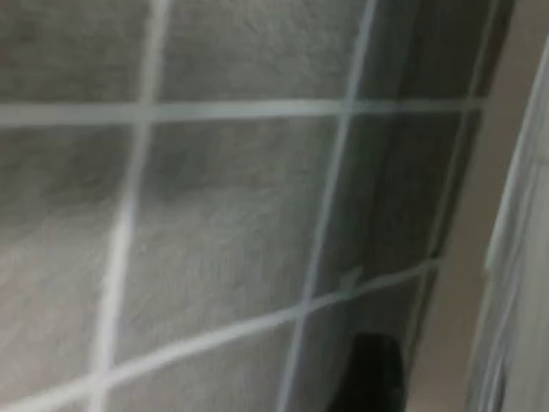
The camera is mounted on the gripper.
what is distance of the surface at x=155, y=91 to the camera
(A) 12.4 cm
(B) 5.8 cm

(A) 12.4 cm

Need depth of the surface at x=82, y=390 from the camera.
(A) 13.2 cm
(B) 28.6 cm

(A) 13.2 cm

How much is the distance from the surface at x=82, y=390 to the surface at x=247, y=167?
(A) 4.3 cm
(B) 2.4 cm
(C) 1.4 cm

(A) 4.3 cm

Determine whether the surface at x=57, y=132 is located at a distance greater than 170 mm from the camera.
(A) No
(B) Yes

(A) No

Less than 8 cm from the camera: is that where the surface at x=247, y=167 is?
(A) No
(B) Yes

(A) No

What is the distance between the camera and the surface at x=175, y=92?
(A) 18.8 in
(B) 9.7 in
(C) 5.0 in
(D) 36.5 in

(C) 5.0 in

